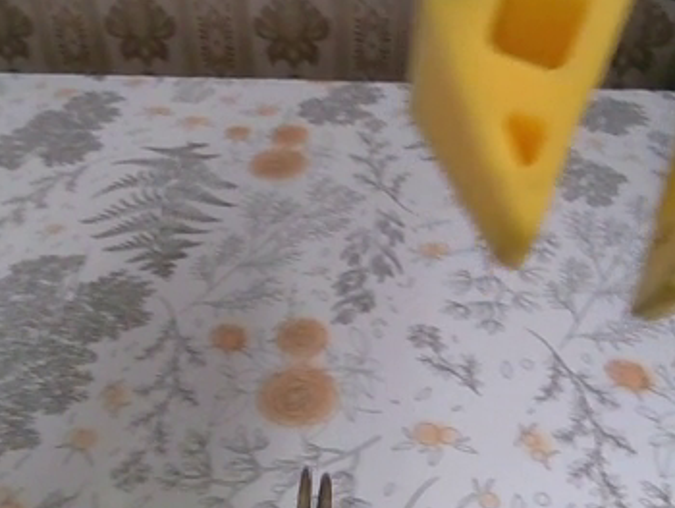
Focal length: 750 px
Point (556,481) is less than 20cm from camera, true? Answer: No.
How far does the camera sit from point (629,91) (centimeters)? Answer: 61.3cm.
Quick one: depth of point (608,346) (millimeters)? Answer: 390mm.
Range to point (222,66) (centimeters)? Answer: 70.5cm.
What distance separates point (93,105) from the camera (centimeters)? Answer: 61.6cm.
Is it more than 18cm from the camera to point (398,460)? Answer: Yes.
